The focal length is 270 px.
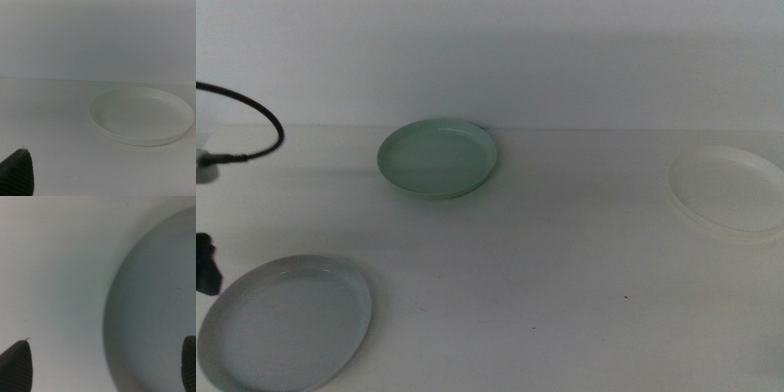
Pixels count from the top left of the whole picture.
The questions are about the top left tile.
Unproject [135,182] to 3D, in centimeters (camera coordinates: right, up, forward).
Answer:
(5.0, -11.1, 36.0)

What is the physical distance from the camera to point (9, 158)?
0.105 m

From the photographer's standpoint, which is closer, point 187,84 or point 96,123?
point 96,123

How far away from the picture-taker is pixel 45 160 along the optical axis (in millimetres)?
396

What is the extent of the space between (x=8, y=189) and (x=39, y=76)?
0.591 metres

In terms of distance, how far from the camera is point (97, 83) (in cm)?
63.8

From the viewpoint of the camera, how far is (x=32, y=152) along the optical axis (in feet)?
1.351

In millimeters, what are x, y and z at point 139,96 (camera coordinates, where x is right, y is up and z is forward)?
(85, 3, 562)

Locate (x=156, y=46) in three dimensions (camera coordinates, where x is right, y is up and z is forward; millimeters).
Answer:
(129, 115, 600)

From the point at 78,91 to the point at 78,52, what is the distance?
0.097 metres

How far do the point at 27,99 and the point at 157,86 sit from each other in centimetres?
29.2

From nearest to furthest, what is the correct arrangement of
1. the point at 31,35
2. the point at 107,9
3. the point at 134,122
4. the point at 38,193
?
1. the point at 38,193
2. the point at 134,122
3. the point at 107,9
4. the point at 31,35

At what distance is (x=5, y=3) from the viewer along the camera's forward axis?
0.589m

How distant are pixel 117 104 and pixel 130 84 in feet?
0.412

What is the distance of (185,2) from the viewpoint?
21.81 inches

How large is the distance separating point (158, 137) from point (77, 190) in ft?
0.548

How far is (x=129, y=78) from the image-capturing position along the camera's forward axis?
2.115 feet

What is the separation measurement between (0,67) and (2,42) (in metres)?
0.064

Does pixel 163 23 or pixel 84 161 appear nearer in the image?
pixel 84 161

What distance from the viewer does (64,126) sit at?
47.5cm

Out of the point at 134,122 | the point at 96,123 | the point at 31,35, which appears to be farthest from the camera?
the point at 31,35

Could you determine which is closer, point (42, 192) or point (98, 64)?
point (42, 192)

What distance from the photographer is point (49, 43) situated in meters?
0.624
